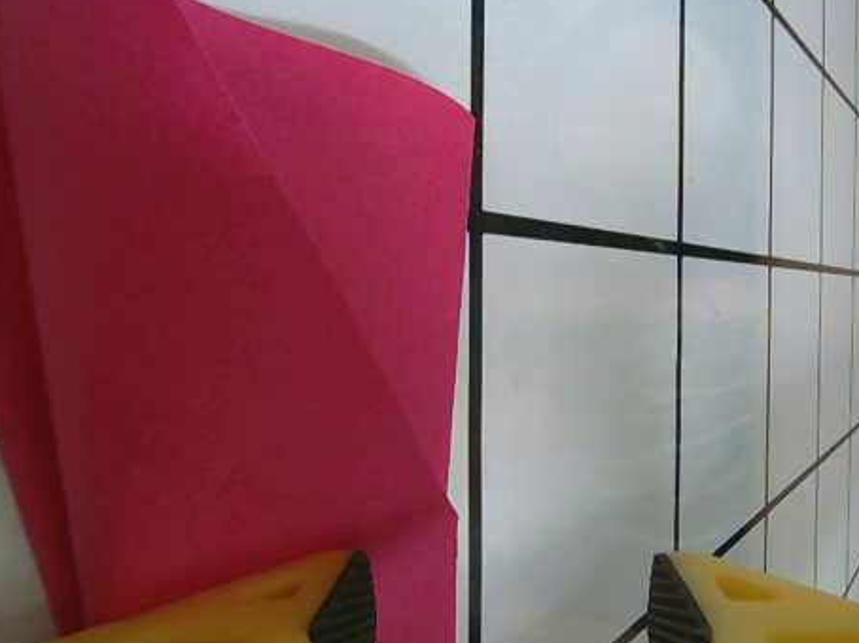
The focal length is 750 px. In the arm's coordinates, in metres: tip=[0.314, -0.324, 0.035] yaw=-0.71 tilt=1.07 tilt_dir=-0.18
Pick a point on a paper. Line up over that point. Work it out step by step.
Paper: pixel (197, 212)
Going straight down, the gripper lands at: (377, 554)
Error right in the picture ≈ -0.029 m
Error up in the picture ≈ 0.045 m
Picture right, in the arm's axes = (cos(yaw), sin(yaw)) = (cos(-0.71), sin(-0.71)) = (0.758, -0.652)
Picture up, in the arm's axes = (-sin(yaw), cos(yaw)) = (0.652, 0.758)
Move = error right × picture right + error up × picture up = -0.029 × (0.758, -0.652) + 0.045 × (0.652, 0.758) = (0.007, 0.053) m
Goal = tip + move = (0.314, -0.324) + (0.007, 0.053) = (0.321, -0.271) m
Length of the move = √(0.007² + 0.053²) = 0.053 m
Lined up before the move (within 0.02 m)? 0.053 ≥ 0.02, so no
